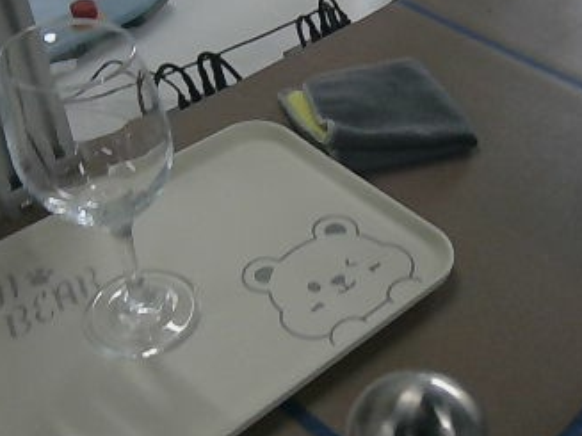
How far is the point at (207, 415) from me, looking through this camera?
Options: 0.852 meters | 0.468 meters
0.468 meters
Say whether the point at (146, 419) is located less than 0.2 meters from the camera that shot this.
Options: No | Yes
No
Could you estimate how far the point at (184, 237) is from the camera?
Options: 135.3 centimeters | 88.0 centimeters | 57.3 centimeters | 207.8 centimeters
57.3 centimeters
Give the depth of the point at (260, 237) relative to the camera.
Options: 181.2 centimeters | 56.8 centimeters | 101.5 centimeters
56.8 centimeters
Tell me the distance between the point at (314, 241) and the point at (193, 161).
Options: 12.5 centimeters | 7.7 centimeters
12.5 centimeters
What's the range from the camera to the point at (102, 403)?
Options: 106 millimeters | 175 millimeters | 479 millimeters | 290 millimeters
479 millimeters
